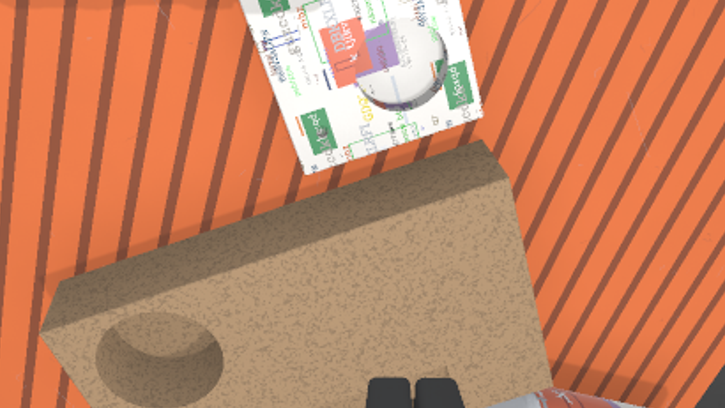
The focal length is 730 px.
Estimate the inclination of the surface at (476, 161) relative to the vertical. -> about 0 degrees
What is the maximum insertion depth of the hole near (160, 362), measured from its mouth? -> about 3.6 centimeters
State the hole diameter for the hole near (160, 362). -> about 5.3 centimeters
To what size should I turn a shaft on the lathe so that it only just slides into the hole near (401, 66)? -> about 3.7 centimeters
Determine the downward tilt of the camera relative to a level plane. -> about 62 degrees
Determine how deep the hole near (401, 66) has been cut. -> about 0.9 centimeters
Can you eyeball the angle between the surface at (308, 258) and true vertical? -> about 90 degrees
